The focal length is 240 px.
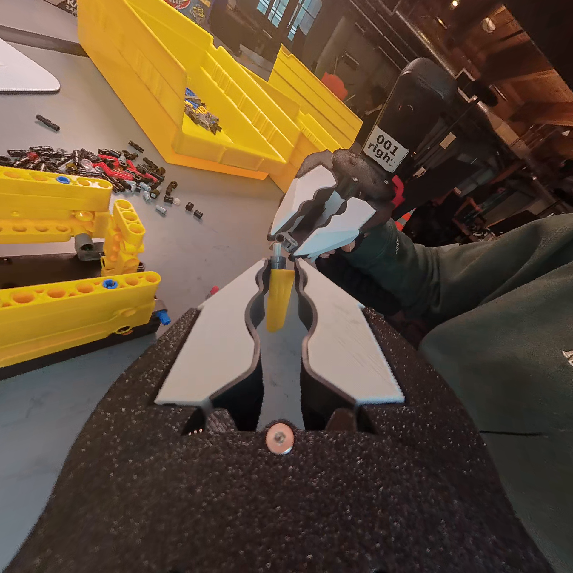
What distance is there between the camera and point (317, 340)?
3.22 inches

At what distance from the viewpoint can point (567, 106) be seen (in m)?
3.793

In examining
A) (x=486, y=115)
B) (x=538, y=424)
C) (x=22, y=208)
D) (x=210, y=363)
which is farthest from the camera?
(x=486, y=115)

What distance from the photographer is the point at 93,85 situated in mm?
312

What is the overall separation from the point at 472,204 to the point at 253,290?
4.550 metres

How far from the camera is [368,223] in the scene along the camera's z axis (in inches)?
7.94

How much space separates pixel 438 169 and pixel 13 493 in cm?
160.1

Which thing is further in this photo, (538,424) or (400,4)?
(400,4)

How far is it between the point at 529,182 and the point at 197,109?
257.61 inches

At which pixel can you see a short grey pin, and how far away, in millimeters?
[277, 248], 145 millimeters

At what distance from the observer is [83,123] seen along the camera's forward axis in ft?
0.844

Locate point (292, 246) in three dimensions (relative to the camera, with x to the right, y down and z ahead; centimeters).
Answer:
(0.4, -2.7, 16.6)

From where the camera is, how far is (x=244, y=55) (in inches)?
39.02

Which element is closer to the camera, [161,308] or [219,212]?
[161,308]

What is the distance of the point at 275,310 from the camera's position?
0.471 ft

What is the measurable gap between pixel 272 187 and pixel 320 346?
0.425m

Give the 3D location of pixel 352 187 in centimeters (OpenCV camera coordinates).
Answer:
(6.2, -9.3, 22.6)

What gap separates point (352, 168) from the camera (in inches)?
9.11
